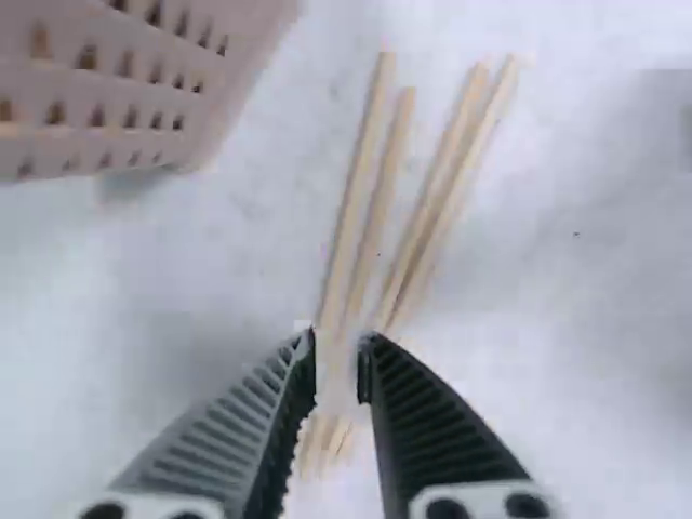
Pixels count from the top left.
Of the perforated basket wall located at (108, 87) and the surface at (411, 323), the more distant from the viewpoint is the surface at (411, 323).
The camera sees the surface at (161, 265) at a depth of 9.4 in.
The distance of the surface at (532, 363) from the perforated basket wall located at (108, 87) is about 7.7 in.
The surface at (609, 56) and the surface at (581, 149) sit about 1.5 in from each other.
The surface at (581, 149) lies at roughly 8.1 in from the camera.
